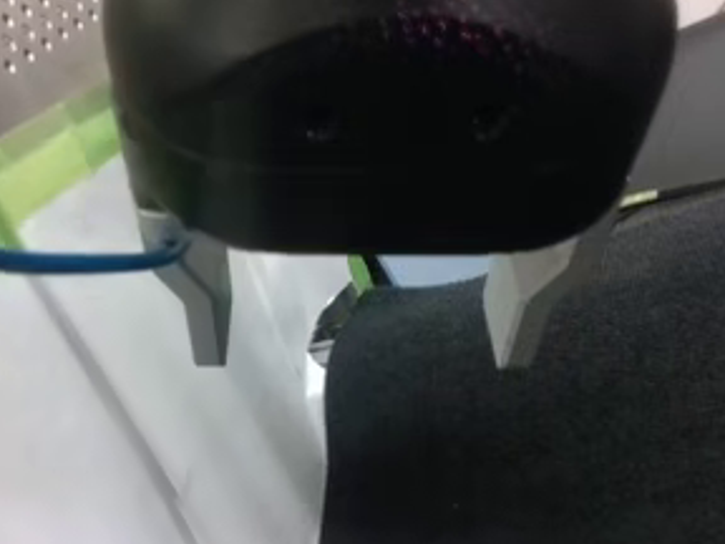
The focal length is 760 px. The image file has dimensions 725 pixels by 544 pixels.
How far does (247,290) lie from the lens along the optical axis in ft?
2.05

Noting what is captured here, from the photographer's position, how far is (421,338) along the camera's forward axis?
28.81 inches

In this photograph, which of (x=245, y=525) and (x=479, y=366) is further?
(x=479, y=366)

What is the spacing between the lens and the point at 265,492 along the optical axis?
1.840ft

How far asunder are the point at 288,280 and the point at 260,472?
0.678 feet

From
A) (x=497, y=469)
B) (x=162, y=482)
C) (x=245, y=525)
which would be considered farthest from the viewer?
(x=497, y=469)

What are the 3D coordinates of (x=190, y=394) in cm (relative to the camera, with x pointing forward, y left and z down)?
(49.6, 11.4, 8.1)

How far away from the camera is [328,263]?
0.80 meters

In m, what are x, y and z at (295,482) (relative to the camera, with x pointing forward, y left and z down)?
(0.610, 0.054, 0.170)

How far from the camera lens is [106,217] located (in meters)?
0.45

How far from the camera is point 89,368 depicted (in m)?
0.41

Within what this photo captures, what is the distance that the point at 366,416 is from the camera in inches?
27.59

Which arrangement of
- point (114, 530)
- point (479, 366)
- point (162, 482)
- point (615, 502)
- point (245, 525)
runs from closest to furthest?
point (114, 530) < point (162, 482) < point (245, 525) < point (615, 502) < point (479, 366)

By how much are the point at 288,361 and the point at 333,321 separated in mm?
140

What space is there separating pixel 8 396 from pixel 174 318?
0.526ft

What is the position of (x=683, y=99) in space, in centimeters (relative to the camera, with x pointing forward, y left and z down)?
(122.1, -48.5, -26.1)

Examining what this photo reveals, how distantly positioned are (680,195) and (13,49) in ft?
3.23

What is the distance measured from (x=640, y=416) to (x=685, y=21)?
0.94 meters

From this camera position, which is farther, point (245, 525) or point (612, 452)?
point (612, 452)

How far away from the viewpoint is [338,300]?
82.1 cm

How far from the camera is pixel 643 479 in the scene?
1.920 ft

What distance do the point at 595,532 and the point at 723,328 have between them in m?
0.20
